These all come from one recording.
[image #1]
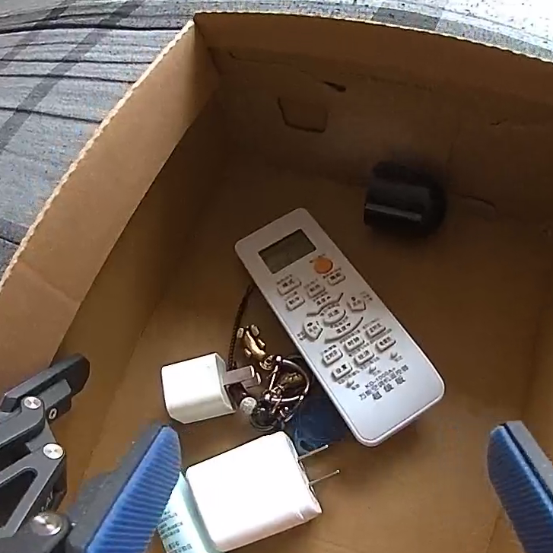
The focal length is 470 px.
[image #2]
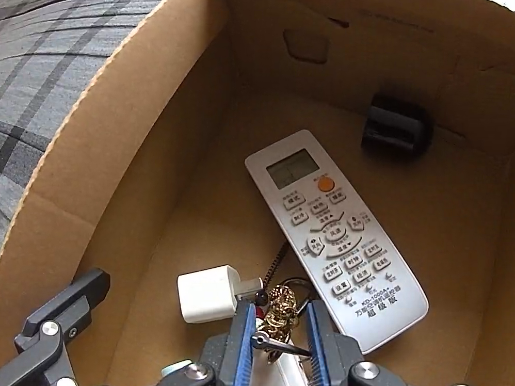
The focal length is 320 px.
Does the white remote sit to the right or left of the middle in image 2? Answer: Right
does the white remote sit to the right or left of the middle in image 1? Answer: Right
